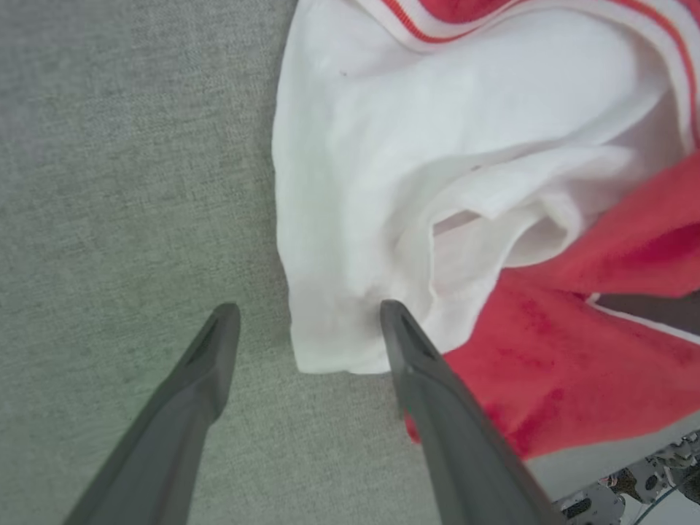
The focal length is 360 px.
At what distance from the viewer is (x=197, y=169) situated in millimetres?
113

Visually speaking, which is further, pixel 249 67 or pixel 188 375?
pixel 249 67

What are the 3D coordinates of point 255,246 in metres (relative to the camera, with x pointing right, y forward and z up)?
(-0.034, 0.127, 0.006)

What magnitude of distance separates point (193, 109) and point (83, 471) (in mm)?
140

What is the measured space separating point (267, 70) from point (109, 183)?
6.3cm

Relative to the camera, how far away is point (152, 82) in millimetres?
103

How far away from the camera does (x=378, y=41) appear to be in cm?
11.5

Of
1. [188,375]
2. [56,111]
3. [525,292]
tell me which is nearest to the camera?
[188,375]

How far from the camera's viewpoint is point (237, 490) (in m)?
0.146

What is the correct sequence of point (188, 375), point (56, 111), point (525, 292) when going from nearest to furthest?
point (188, 375) → point (56, 111) → point (525, 292)

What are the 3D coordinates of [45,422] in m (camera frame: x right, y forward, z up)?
(-0.111, 0.120, -0.059)

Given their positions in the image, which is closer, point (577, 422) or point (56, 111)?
point (56, 111)

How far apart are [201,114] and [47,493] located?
6.05 inches

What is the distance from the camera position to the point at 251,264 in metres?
0.128

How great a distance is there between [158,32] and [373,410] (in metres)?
0.158

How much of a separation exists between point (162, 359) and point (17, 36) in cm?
11.2

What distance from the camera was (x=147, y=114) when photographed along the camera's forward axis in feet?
0.343

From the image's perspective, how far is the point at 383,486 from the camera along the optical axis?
16.5 cm

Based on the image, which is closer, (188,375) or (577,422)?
(188,375)

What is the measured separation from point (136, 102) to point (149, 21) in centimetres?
2.4

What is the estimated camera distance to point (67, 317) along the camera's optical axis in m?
0.115

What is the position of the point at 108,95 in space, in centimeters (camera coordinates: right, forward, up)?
(-7.4, 10.0, 5.1)

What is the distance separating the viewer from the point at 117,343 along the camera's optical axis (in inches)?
4.78
